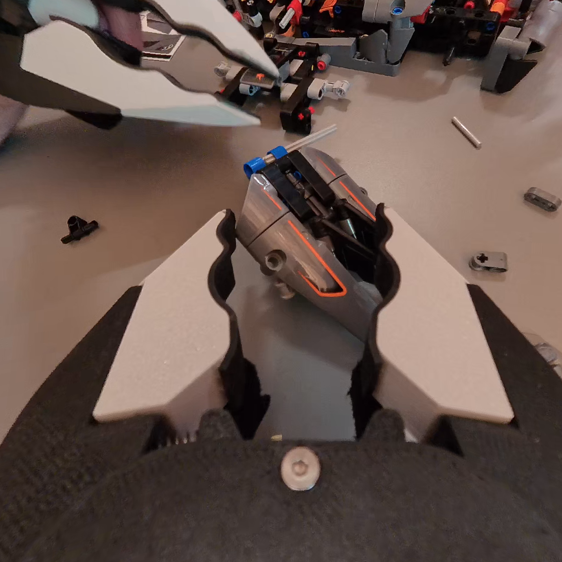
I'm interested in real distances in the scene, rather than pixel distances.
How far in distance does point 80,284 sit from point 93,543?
19.2cm

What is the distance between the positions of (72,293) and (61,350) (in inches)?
1.31

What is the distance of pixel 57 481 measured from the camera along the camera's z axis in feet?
0.191

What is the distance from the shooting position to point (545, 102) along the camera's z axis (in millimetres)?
165

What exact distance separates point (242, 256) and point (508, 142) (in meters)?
0.162

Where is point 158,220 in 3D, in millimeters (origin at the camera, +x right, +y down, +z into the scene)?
(-77, -41, 211)

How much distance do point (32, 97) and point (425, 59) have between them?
0.728 feet

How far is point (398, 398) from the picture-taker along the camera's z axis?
0.235 ft

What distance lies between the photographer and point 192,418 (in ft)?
0.235

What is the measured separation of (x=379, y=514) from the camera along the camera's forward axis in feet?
0.159

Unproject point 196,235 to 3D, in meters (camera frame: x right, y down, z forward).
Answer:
(-0.028, -0.016, 0.112)

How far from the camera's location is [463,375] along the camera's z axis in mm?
68

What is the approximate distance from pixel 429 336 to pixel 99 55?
0.171m

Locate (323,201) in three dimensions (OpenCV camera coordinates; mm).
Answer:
(20, -37, 145)

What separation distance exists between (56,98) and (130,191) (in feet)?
0.270

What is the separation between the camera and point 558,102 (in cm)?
16.3

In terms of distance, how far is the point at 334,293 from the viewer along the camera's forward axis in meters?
0.137

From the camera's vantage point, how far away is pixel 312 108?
0.655ft
